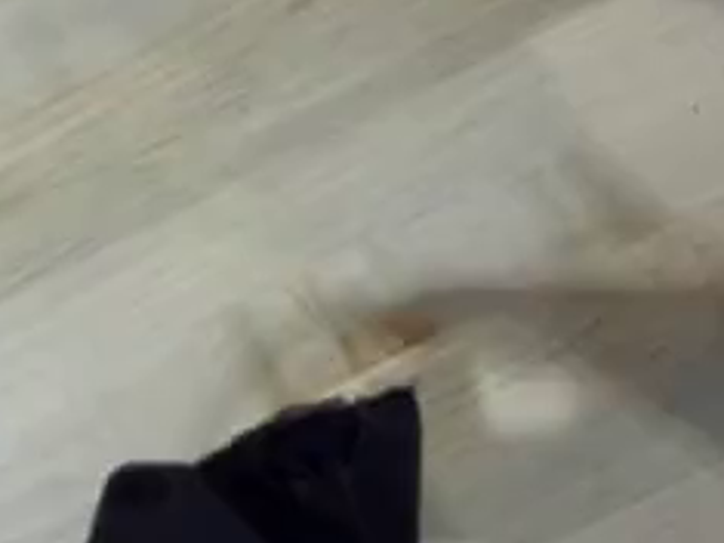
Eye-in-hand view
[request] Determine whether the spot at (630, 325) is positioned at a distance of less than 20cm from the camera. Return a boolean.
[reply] False
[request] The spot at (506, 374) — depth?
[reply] Approx. 43.6cm.
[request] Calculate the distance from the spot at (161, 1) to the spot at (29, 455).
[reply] Approx. 19.2cm.
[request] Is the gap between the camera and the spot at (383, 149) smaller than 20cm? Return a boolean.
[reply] False
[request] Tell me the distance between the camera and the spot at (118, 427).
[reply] Approx. 45.2cm.
